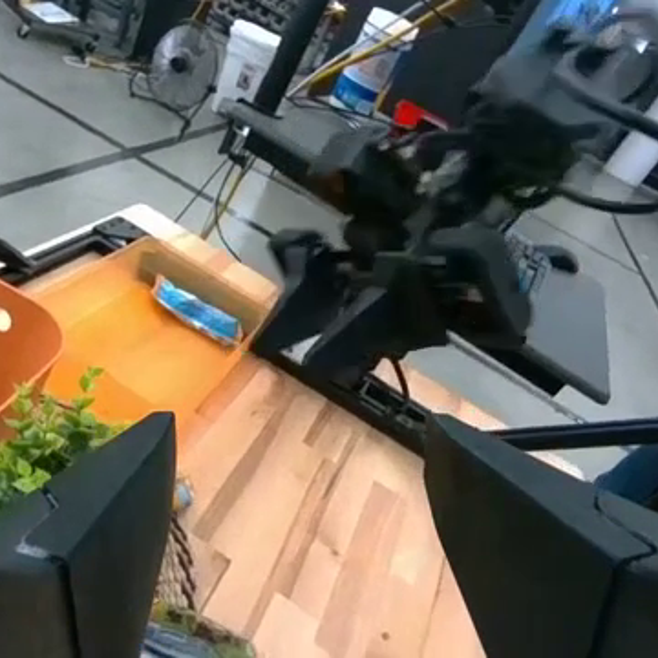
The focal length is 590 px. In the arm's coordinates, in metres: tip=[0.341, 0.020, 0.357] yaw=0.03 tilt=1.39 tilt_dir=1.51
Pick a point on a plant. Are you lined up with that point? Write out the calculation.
Plant: pixel (61, 430)
Going straight down, the gripper lands: below the picture
Error right in the picture ≈ -0.043 m
Error up in the picture ≈ 0.180 m
Picture right, in the arm's axes = (cos(yaw), sin(yaw)) = (cos(0.03), sin(0.03)) = (1.000, 0.030)
Picture up, in the arm's axes = (-sin(yaw), cos(yaw)) = (-0.030, 1.000)
Move = error right × picture right + error up × picture up = -0.043 × (1.000, 0.030) + 0.180 × (-0.030, 1.000) = (-0.048, 0.179) m
Target = tip + move = (0.341, 0.020) + (-0.048, 0.179) = (0.293, 0.199) m
Distance to move = √((-0.048)² + 0.179²) = 0.185 m
Lined up (within 0.02 m)? 0.185 ≥ 0.02, so no
